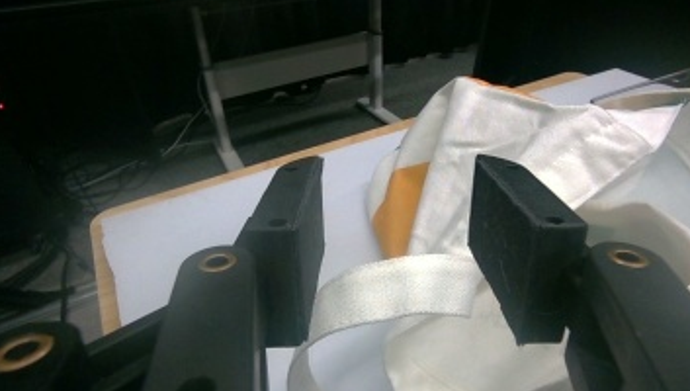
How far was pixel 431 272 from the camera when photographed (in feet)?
0.524

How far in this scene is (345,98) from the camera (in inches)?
91.75

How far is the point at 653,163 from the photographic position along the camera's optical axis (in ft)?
1.007

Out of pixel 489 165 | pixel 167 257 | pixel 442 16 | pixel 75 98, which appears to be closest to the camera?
pixel 489 165

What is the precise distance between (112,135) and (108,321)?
1.592m

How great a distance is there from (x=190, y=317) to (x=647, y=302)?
68 millimetres

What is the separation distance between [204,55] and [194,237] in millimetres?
1370

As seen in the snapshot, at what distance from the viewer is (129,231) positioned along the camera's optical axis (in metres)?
0.416

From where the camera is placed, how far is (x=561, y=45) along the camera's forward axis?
1.092m

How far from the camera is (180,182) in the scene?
172.6 centimetres

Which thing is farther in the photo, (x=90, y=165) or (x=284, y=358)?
(x=90, y=165)

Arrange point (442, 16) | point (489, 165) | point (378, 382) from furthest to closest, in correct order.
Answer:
point (442, 16)
point (378, 382)
point (489, 165)

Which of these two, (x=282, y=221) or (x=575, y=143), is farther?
(x=575, y=143)

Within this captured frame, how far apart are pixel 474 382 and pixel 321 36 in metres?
2.067

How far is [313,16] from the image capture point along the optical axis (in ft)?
6.589

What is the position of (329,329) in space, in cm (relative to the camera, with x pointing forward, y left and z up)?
(15.8, 0.6, -5.0)

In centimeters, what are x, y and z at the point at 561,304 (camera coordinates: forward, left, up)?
(7.9, -4.2, -2.1)

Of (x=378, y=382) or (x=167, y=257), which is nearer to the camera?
(x=378, y=382)

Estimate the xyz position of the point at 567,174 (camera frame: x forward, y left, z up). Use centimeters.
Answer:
(20.4, -11.1, 1.0)

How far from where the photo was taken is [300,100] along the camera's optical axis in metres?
2.328

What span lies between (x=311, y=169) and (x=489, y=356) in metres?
0.161

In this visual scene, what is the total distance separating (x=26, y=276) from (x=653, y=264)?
1606 millimetres

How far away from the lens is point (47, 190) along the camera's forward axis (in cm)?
146.4
